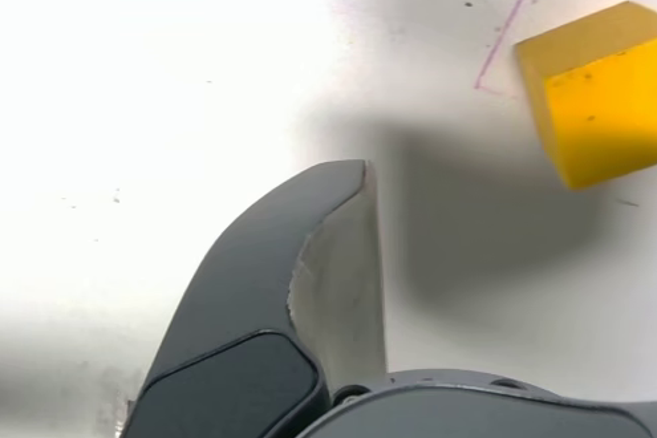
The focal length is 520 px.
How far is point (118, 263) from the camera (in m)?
0.23
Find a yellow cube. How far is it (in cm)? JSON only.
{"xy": [608, 74], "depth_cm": 14.8}
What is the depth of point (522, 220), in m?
0.22
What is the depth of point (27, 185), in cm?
21.4
